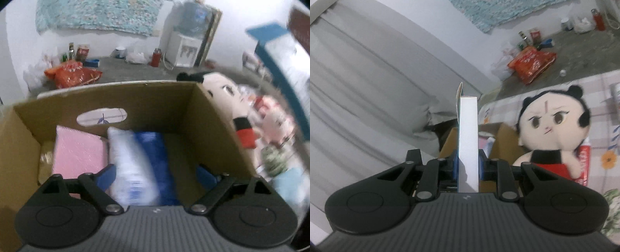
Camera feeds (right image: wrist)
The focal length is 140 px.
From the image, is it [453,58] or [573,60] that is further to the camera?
[453,58]

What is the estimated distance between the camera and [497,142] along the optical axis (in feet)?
0.944

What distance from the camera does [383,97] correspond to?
130.0 cm

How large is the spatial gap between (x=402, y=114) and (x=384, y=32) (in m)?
0.980

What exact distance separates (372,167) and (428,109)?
87.8 cm

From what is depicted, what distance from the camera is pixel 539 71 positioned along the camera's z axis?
3.689ft

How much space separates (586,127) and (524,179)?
0.220 metres

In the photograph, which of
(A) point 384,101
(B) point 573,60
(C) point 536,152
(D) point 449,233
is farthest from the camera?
(A) point 384,101

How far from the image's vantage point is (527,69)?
3.947 feet

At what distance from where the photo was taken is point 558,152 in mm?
212

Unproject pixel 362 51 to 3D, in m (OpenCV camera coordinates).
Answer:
(-1.163, -0.783, 1.099)

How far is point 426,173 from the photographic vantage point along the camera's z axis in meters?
0.075

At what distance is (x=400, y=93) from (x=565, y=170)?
1.559 m

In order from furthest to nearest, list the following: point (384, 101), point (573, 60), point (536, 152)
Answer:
point (384, 101) > point (573, 60) > point (536, 152)

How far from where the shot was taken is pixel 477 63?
149.8cm

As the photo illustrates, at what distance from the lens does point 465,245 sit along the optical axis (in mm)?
33

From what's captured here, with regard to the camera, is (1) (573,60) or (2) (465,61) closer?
(1) (573,60)

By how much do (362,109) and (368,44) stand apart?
2.372 ft

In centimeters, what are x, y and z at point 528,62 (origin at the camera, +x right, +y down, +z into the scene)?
(57.3, -58.7, 122.6)

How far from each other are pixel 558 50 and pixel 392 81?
1.709 metres

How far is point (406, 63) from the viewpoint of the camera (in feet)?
4.420

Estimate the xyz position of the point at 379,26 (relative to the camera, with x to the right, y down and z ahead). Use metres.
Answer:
(-1.013, -1.096, 1.102)

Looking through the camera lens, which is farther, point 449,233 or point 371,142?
point 371,142
